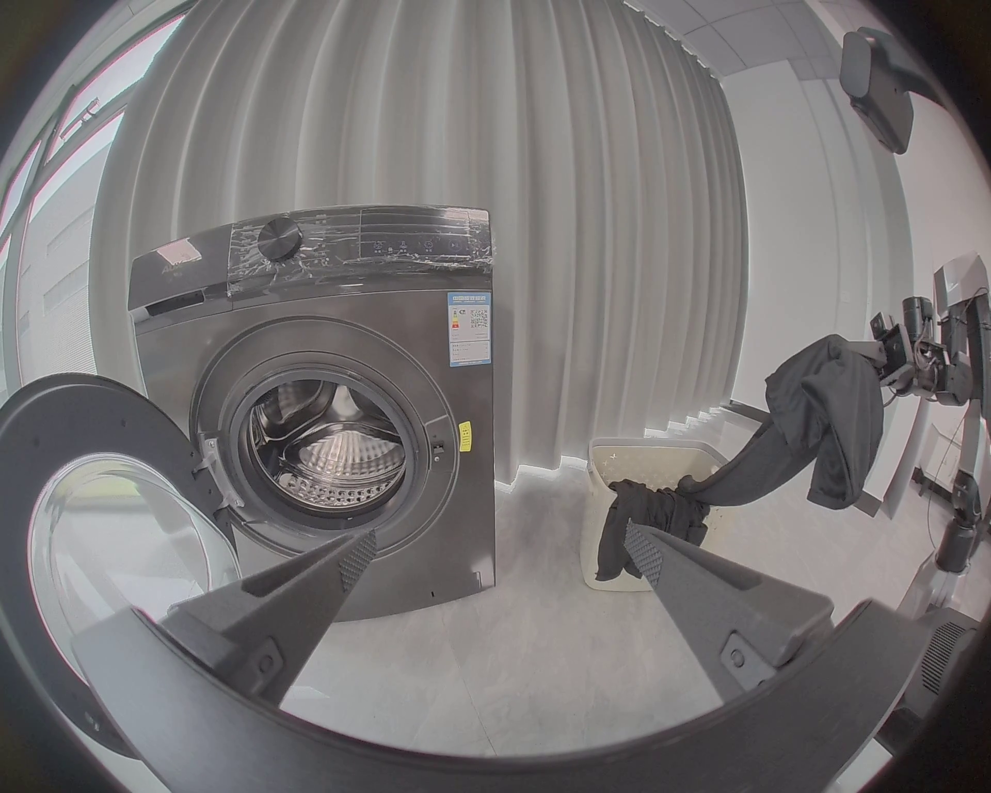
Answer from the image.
> Measure the width of the blue-and-white label at pixel (469, 310) from the image.
6.4 cm wide.
> Need the blue-and-white label at pixel (469, 310)'s length.
close to 10.9 cm
> Depth reading at the dark grey washing machine at pixel (318, 348)?
The camera is 32.8 cm from the dark grey washing machine at pixel (318, 348).
